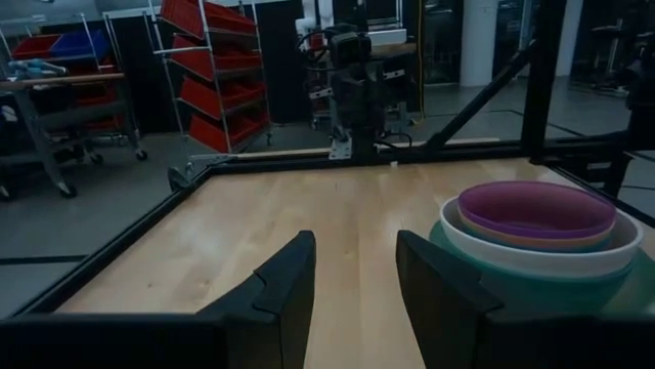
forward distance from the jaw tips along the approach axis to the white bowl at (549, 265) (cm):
9.8
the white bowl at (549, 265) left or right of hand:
right
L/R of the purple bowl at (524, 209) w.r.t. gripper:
right
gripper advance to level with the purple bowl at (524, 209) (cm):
20.7
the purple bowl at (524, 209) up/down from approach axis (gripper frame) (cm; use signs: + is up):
-7.8
